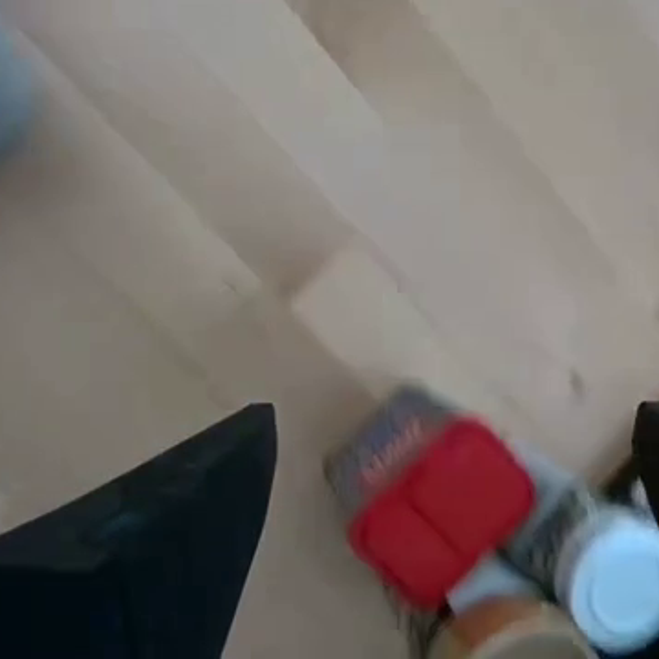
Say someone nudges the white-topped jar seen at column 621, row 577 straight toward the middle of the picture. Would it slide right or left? Left
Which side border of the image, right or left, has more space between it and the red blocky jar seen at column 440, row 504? Left
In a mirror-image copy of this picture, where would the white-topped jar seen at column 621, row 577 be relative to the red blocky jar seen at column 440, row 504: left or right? Left
